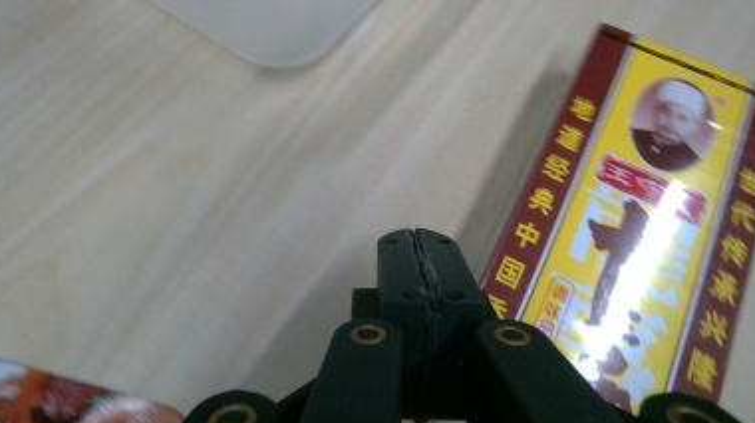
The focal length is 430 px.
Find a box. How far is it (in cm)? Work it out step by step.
Pixel: (618, 263)
Edge pixels: (528, 181), (748, 268)
Apparent size = √((748 − 528)² + (268 − 181)²) = 237 px
True size ≈ 6.5 cm
Distance from the camera = focal length × true size ÷ apparent size = 430 × 6.5 ÷ 237 = 11.8 cm
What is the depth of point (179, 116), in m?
0.14
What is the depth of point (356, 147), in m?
0.14
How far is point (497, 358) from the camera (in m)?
0.07
